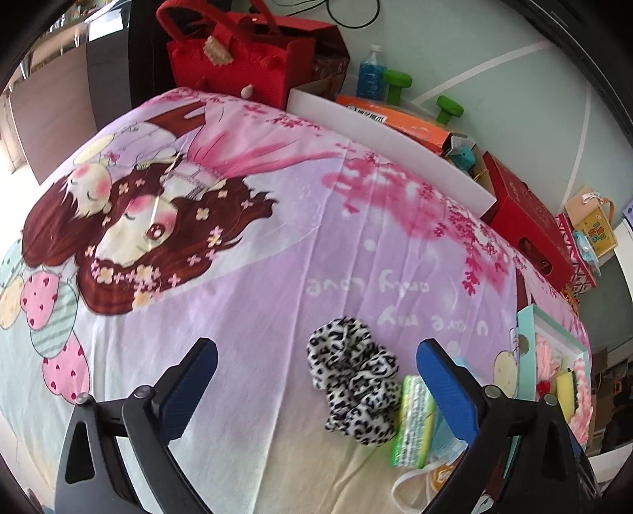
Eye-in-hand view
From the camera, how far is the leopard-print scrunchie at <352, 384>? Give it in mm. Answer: 147
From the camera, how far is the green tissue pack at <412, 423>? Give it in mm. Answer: 119
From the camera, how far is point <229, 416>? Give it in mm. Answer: 131
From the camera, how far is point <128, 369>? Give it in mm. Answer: 125
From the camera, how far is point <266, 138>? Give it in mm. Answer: 287
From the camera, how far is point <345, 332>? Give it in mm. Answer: 158
